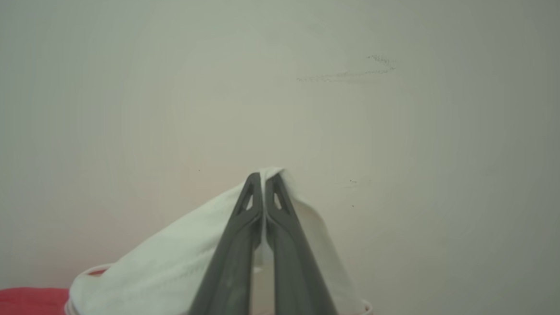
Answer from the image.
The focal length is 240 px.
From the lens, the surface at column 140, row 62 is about 30 cm away.
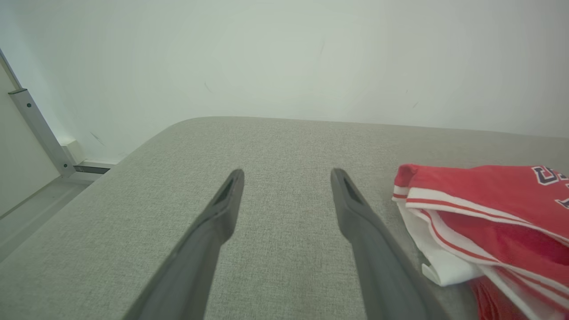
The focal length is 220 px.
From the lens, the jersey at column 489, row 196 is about 19 cm away.
